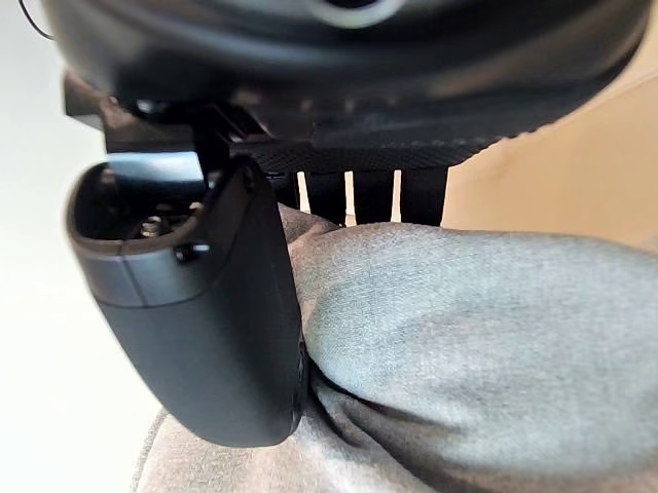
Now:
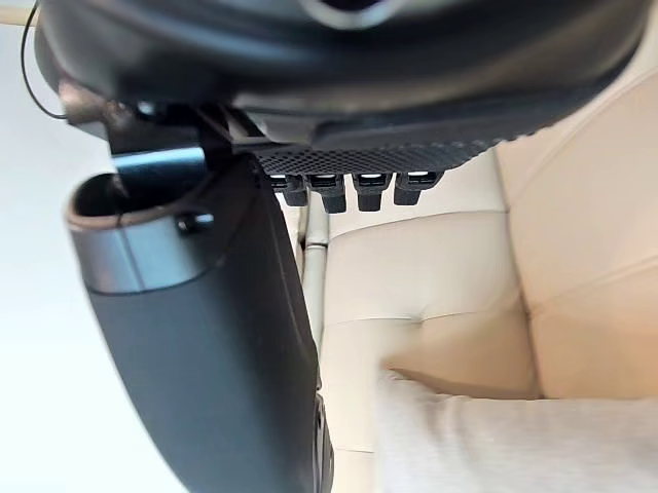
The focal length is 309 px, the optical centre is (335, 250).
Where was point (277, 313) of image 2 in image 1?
on the gripper
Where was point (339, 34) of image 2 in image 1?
on the gripper
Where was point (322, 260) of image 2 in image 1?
hidden
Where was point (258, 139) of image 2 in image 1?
on the gripper
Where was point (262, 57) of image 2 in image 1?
on the gripper
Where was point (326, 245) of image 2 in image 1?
hidden
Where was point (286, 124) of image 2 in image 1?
on the gripper
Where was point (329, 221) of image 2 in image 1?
hidden
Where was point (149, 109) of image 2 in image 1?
on the gripper
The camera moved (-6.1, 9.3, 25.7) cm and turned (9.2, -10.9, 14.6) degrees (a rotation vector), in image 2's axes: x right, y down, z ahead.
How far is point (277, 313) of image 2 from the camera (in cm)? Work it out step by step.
Match in image 1: it moves with the camera, so can't triangulate
Estimated depth: about 6.4 cm
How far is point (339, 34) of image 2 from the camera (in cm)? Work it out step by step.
Match in image 1: it moves with the camera, so can't triangulate
Estimated depth: about 4.2 cm
